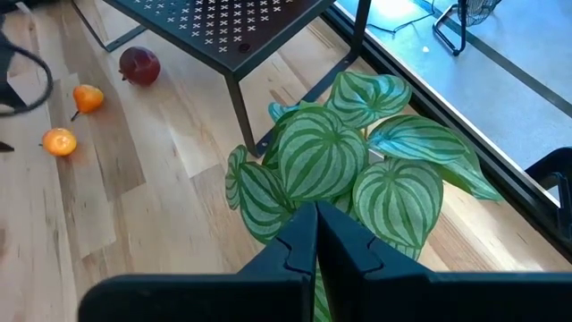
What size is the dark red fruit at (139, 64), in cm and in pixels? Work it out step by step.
Actual span ≈ 4.7 cm
Edges: (133, 82), (145, 48)
Span in pixels = √((145 - 133)² + (82 - 48)²) = 36 px
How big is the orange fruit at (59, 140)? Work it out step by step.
Actual span ≈ 3.2 cm
Edges: (59, 128), (59, 156)
Span in pixels = 156 - 128 = 28 px
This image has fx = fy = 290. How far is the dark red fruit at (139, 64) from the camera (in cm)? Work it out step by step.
Depth = focal length × actual span / span in pixels = 290 × 4.7 / 36 = 37.9 cm
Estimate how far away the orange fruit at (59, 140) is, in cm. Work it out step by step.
Depth = focal length × actual span / span in pixels = 290 × 3.2 / 28 = 33.1 cm
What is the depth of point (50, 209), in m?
0.311
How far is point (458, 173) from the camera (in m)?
0.172
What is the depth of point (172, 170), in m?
0.330
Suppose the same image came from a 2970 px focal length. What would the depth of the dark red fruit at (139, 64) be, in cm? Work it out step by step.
Depth = focal length × actual span / span in pixels = 2970 × 4.7 / 36 = 387.8 cm
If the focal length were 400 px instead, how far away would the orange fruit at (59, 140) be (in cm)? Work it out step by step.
Depth = focal length × actual span / span in pixels = 400 × 3.2 / 28 = 45.7 cm
